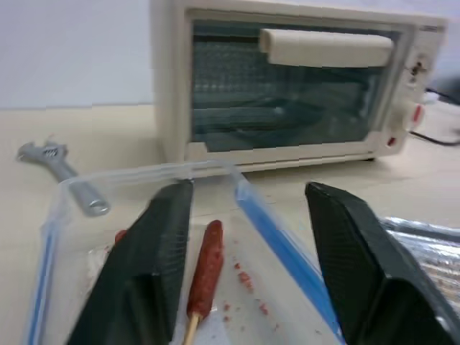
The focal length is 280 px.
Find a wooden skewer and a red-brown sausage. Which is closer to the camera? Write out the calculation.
Wooden skewer: at (192, 330), depth ~ 16.6 cm
Red-brown sausage: at (207, 262), depth ~ 19.1 cm
Comparison: 16.6 < 19.1
Closer: wooden skewer
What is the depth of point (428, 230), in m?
0.27
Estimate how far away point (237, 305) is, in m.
0.19
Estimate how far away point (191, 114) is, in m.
0.28
